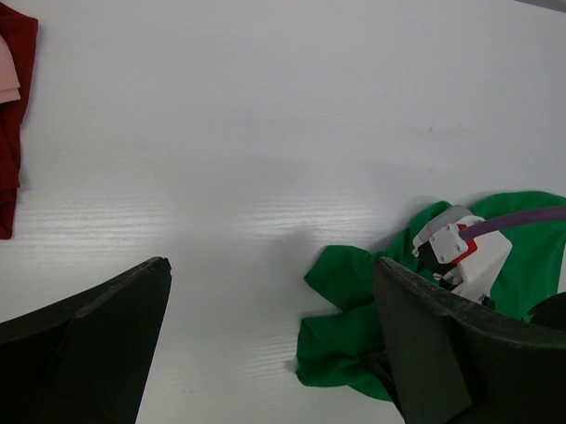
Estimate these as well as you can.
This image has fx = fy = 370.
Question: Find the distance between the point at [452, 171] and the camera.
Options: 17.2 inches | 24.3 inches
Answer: 17.2 inches

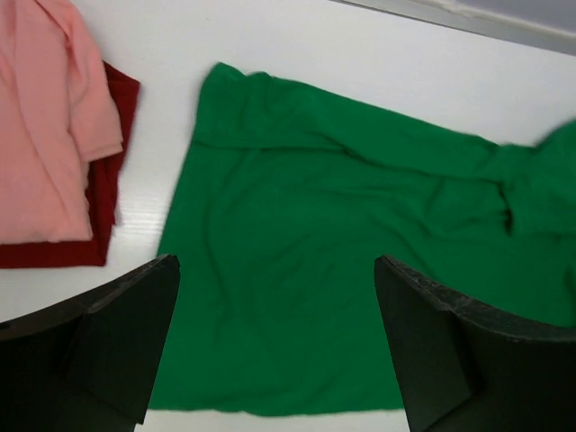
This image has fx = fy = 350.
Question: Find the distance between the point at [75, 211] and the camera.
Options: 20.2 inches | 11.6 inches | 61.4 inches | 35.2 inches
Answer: 11.6 inches

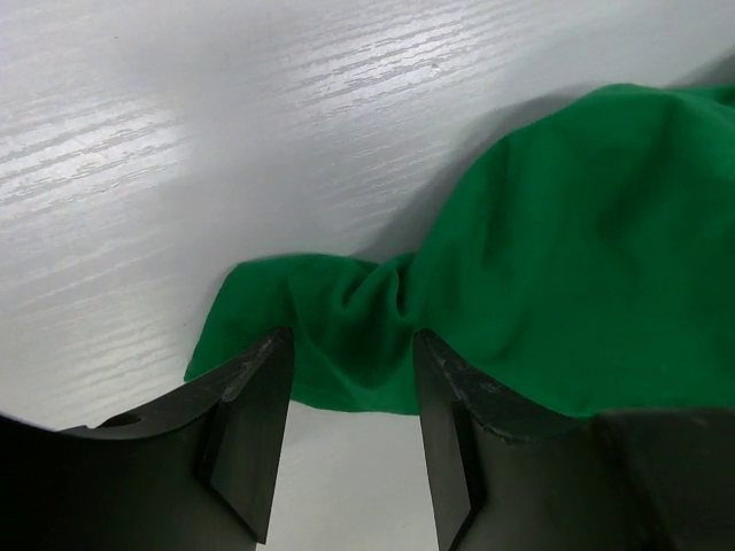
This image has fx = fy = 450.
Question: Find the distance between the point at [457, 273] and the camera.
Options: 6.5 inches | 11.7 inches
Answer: 6.5 inches

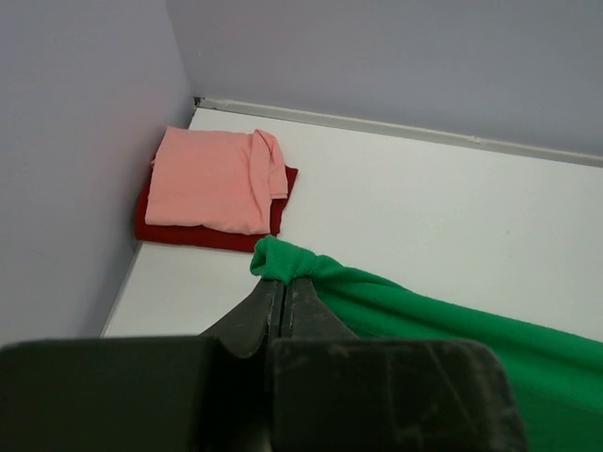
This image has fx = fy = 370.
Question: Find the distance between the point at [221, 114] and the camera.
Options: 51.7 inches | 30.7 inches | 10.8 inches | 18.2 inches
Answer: 30.7 inches

